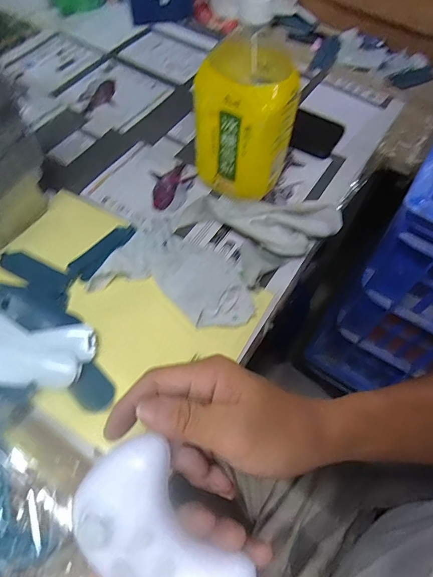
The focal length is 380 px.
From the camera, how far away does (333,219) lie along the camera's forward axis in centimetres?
43.8

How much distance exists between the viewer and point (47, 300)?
1.244 feet

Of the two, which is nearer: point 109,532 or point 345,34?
point 109,532

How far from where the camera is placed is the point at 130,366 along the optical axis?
0.356m

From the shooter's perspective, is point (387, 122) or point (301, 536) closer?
point (301, 536)

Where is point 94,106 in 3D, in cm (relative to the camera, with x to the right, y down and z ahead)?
(-17.6, -26.2, 54.9)

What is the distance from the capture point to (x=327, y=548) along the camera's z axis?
0.412 m

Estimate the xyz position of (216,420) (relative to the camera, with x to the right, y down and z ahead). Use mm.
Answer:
(0, 81, 232)

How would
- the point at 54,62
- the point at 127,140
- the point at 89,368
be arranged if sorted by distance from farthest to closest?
the point at 54,62 → the point at 127,140 → the point at 89,368

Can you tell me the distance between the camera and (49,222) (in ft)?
1.436

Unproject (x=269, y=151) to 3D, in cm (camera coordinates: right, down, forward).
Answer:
(5.6, -14.4, 40.2)

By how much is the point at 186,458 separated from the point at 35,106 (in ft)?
1.717

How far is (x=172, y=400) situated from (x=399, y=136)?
498 mm

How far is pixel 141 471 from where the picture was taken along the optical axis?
225 millimetres

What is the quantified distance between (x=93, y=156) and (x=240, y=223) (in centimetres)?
23.1

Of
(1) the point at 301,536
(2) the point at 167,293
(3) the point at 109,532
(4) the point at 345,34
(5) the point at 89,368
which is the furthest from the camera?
(4) the point at 345,34

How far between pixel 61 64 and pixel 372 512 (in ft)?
2.442

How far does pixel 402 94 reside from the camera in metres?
0.598

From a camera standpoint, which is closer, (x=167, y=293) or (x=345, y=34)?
(x=167, y=293)

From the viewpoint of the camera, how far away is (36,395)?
1.087 feet

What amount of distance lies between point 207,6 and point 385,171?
465 mm

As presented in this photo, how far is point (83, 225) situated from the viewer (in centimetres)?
43.8

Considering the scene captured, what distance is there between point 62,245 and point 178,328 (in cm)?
16.6
